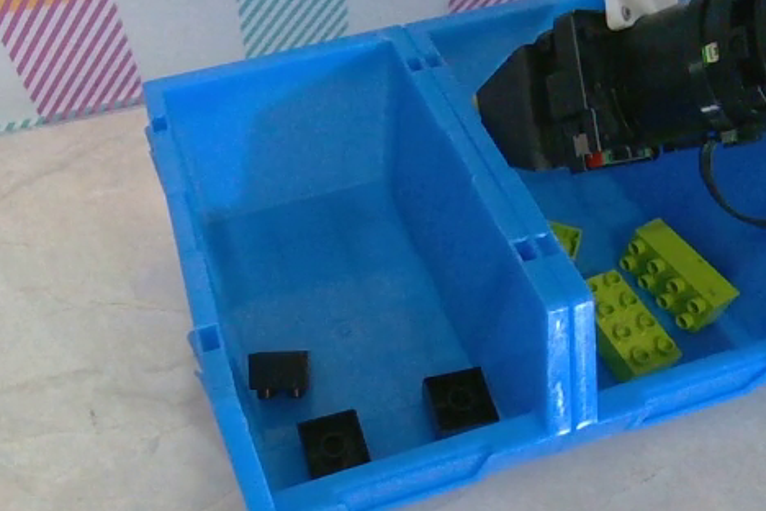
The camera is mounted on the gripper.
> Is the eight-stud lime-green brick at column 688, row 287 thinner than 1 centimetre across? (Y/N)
N
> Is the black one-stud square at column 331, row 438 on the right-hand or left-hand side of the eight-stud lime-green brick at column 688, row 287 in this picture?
left
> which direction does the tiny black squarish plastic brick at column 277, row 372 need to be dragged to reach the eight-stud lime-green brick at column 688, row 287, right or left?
right
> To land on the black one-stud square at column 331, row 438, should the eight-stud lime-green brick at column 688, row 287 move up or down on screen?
down
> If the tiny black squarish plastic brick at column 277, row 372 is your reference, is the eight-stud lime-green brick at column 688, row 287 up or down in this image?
up
